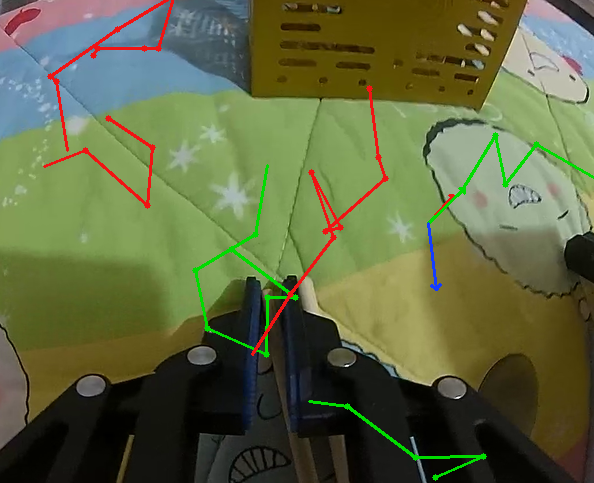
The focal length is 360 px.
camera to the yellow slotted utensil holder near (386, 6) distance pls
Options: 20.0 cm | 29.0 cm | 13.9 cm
13.9 cm

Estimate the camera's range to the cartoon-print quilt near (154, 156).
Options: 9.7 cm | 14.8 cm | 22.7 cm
14.8 cm

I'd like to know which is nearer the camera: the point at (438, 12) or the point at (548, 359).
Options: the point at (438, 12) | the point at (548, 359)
the point at (548, 359)

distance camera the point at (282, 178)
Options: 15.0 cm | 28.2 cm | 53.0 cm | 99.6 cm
15.0 cm

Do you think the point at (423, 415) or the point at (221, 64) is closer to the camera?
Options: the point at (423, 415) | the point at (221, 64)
the point at (423, 415)

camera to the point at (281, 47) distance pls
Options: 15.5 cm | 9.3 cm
15.5 cm

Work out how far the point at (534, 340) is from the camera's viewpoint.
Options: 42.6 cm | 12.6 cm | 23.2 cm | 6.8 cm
12.6 cm

